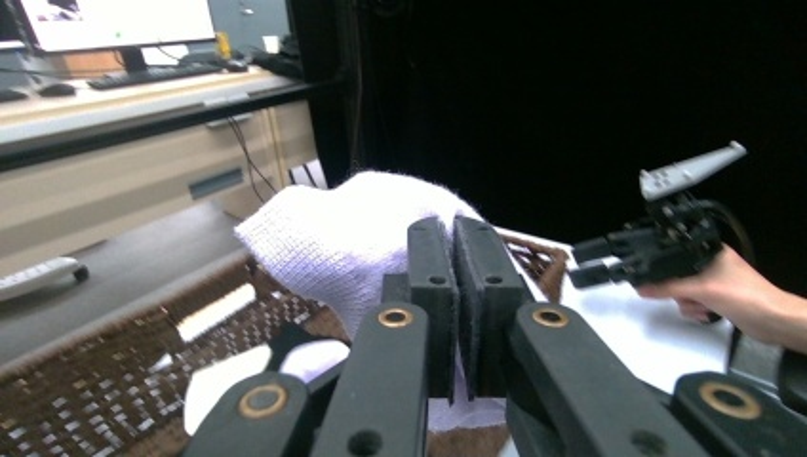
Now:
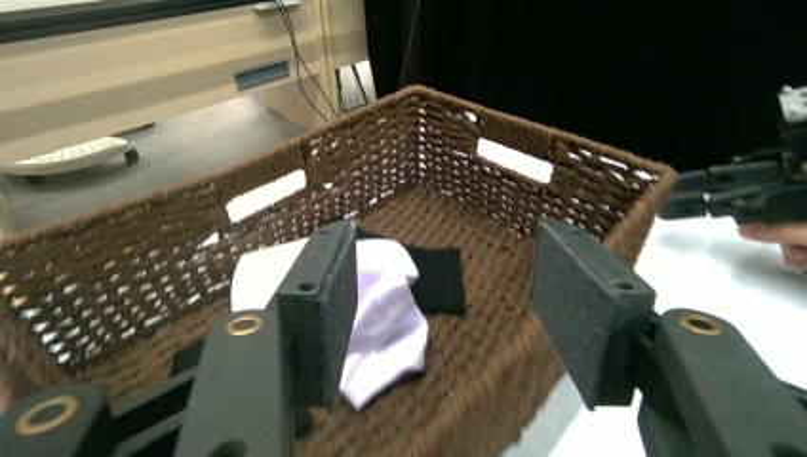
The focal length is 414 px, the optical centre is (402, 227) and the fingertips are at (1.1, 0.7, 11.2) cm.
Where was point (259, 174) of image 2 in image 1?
[209, 293]
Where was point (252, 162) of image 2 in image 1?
[201, 284]
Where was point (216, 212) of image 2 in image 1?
[168, 335]
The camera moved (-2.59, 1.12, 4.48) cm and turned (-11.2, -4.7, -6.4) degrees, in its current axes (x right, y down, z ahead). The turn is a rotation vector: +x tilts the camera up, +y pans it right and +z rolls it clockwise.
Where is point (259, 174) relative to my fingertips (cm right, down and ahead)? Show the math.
Match in image 1: (209, 293)
Lens distortion: small
Without the rotation = (209, 293) rotated by (11.2, 4.7, 6.4) degrees = (249, 192)
Parallax in y = 192 - 174 = 18 px
Pixels from centre = 192 - 227 = -35 px
Depth = (focal length * move down - pixels from centre * move ahead) / parallax = (414 * 1.12 - (-35) * 4.48) / 18 = (463.68 - (-156.8)) / 18 = 620.48 / 18 = 34.5 cm
Right of the camera = (x - centre x) * depth / focal length = (259 - 402) * 34.5 / 414 = -11.9 cm
Down from the camera = (y - centre y) * depth / focal length = (174 - 227) * 34.5 / 414 = -4.4 cm
Offset = (right, down, depth) - fingertips = (-11.9, -4.4, 34.5) - (1.1, 0.7, 11.2) = (-13.0, -5.1, 23.3) cm
Between the fingers? no
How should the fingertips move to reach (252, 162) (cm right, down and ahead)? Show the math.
Match in image 1: (201, 284)
Lens distortion: small
Without the rotation = (201, 284) rotated by (11.2, 4.7, 6.4) degrees = (241, 182)
Parallax in y = 182 - 162 = 20 px
Pixels from centre = 182 - 227 = -45 px
Depth = (focal length * move down - pixels from centre * move ahead) / parallax = (414 * 1.12 - (-45) * 4.48) / 20 = (463.68 - (-201.6)) / 20 = 665.28 / 20 = 33.3 cm
Right of the camera = (x - centre x) * depth / focal length = (252 - 402) * 33.3 / 414 = -12.1 cm
Down from the camera = (y - centre y) * depth / focal length = (162 - 227) * 33.3 / 414 = -5.2 cm
Offset = (right, down, depth) - fingertips = (-12.1, -5.2, 33.3) - (1.1, 0.7, 11.2) = (-13.2, -5.9, 22.1) cm
Between the fingers? no
